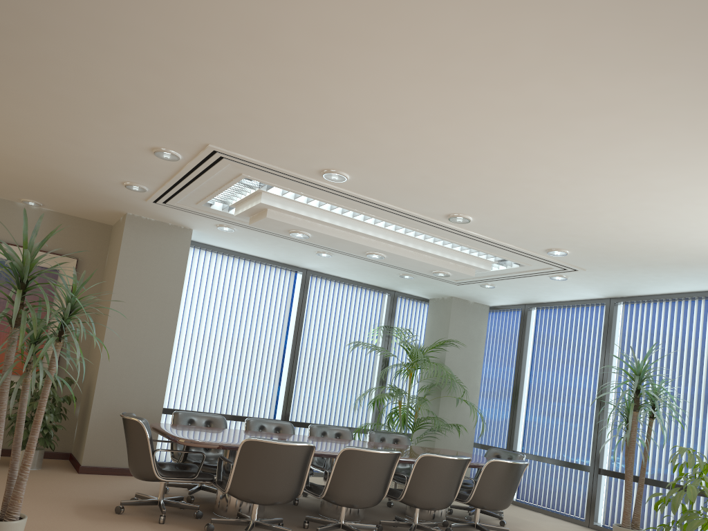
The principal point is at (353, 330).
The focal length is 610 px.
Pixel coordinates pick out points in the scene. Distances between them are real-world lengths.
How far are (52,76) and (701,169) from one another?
4.20m

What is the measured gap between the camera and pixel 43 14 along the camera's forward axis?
3.19 metres

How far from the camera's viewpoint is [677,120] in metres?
3.37

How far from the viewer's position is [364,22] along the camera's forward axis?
113 inches

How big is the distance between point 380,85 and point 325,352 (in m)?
6.25

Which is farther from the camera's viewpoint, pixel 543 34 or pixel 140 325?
pixel 140 325

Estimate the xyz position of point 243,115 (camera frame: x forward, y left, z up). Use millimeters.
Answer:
(4070, 736, 1437)

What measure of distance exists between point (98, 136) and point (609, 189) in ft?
13.0

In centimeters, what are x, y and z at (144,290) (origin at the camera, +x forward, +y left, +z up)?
(726, 249, 47)

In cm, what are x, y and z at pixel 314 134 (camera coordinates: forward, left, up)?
(422, 28, 136)

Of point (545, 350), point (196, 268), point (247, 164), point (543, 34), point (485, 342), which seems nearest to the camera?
point (543, 34)

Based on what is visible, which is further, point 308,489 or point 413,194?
point 308,489

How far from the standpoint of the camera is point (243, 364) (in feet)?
28.5

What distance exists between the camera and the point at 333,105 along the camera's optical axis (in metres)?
3.75

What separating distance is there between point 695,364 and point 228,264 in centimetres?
612

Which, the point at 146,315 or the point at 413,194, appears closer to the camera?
the point at 413,194

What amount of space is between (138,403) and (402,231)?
367 cm

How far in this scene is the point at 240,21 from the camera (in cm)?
301

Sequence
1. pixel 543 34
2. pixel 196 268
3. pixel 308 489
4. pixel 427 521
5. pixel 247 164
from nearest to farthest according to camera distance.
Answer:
pixel 543 34
pixel 247 164
pixel 308 489
pixel 427 521
pixel 196 268

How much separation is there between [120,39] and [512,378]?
770 cm

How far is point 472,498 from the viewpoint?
620 centimetres

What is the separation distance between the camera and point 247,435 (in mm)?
6040

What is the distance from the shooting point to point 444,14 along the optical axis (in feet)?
8.97
